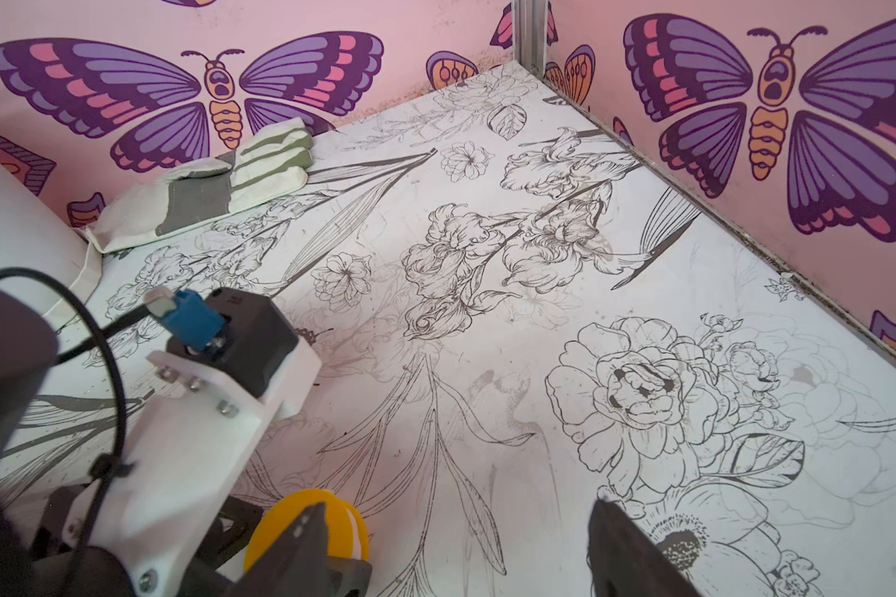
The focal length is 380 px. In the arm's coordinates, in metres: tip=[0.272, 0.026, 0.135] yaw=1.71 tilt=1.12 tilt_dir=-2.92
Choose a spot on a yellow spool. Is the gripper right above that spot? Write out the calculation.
Yellow spool: pixel (346, 526)
Going straight down, the gripper lands at: (500, 576)
Offset right in the image ≈ -0.076 m
Offset up in the image ≈ 0.018 m
Image right, in the arm's axes = (cos(yaw), sin(yaw)) = (cos(1.71), sin(1.71)) = (-0.139, 0.990)
Image up, in the arm's axes = (-sin(yaw), cos(yaw)) = (-0.990, -0.139)
Move = offset right * image right + offset up * image up = -0.076 * (-0.139, 0.990) + 0.018 * (-0.990, -0.139) = (-0.007, -0.078) m
Goal = tip + move = (0.272, 0.026) + (-0.007, -0.078) = (0.265, -0.052) m
Length of the move = sqrt((-0.007)^2 + (-0.078)^2) = 0.078 m
Lined up (within 0.02 m)? 0.078 >= 0.02, so no
